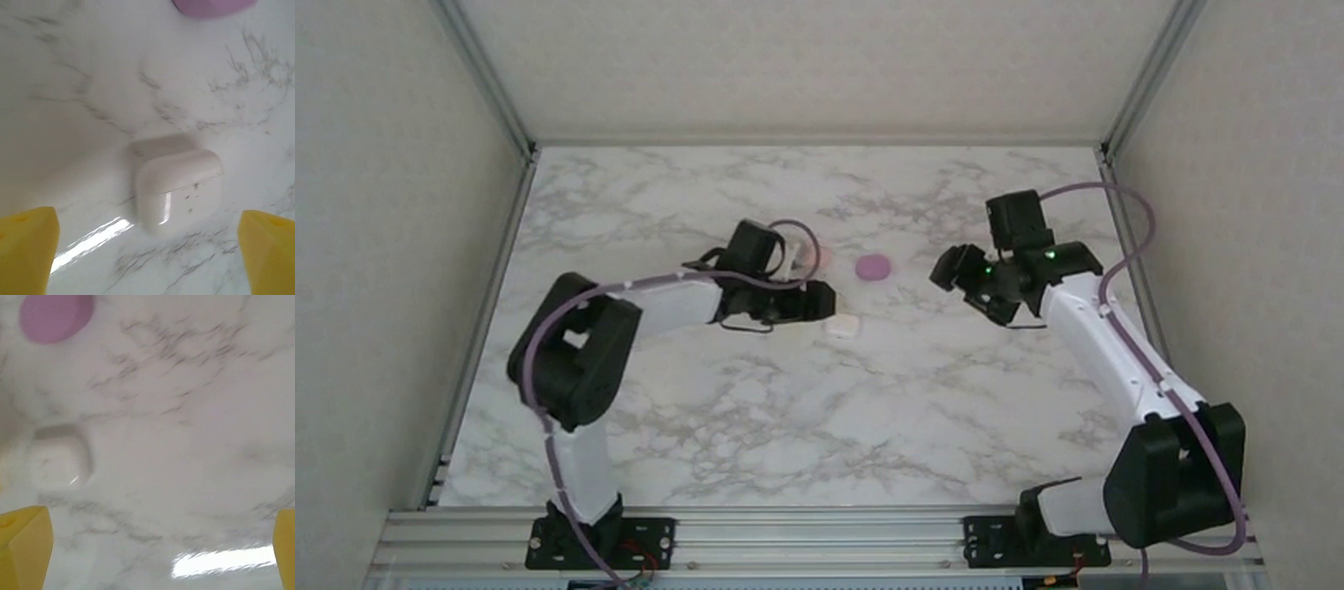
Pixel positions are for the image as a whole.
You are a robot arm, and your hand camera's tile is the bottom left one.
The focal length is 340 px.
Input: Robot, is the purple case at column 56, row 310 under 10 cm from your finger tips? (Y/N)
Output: N
